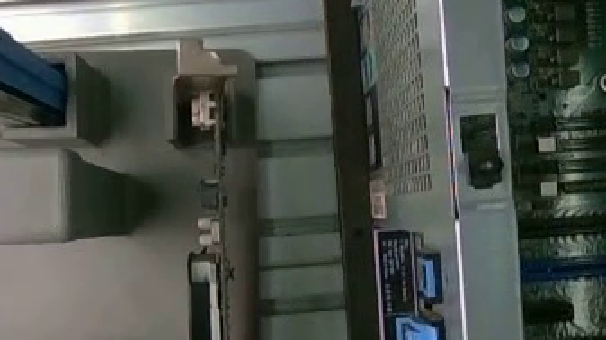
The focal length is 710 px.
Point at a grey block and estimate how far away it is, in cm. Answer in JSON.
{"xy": [42, 196], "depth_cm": 21.2}
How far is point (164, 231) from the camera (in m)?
0.354
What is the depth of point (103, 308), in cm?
35.4
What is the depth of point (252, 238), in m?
0.357
